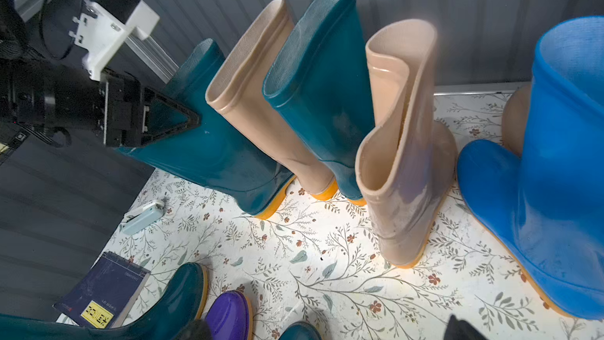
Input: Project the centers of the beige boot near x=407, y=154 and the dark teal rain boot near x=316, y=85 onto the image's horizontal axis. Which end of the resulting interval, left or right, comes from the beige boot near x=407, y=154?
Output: right
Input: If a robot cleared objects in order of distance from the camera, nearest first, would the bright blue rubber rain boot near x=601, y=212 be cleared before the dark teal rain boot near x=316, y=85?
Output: yes
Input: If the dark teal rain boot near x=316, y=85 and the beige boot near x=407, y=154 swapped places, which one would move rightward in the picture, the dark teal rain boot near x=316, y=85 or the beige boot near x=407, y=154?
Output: the dark teal rain boot
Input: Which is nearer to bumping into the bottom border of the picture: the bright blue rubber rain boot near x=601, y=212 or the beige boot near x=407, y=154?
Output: the bright blue rubber rain boot
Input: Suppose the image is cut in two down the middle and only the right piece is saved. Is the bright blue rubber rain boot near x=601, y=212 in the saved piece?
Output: yes
